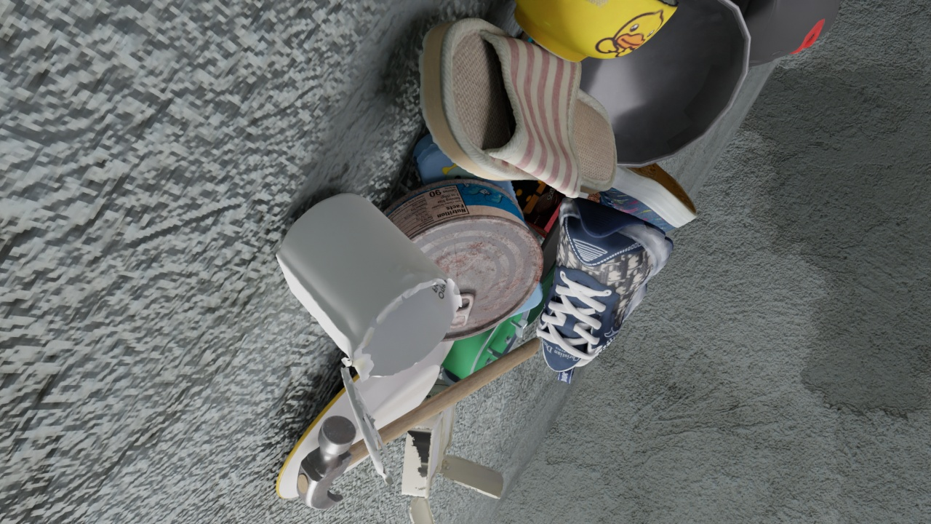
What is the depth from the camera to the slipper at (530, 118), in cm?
48.2
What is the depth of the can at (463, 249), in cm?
50.5
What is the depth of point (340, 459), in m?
0.626
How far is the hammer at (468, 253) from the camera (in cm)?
61.9
